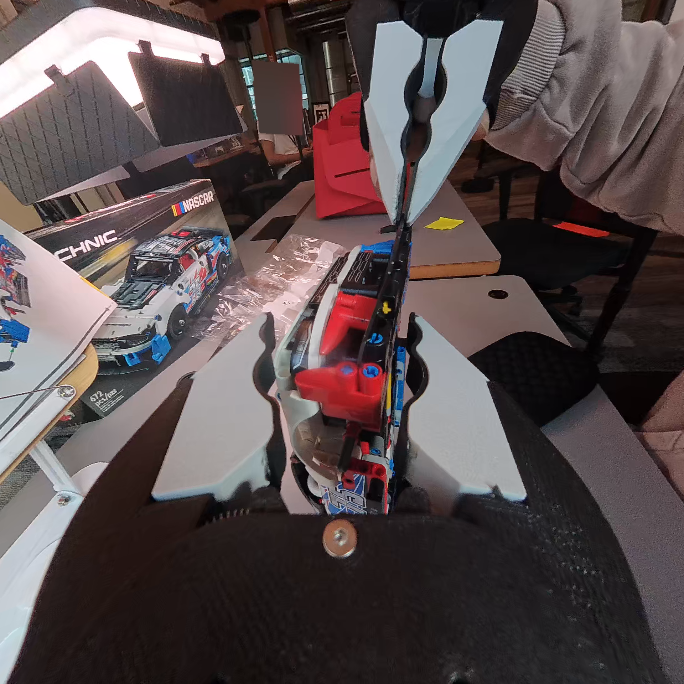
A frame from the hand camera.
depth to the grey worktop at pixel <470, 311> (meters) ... 0.540
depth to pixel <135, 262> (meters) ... 0.456
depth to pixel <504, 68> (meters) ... 0.139
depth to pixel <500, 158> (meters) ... 4.152
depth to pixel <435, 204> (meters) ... 0.970
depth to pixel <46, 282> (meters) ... 0.330
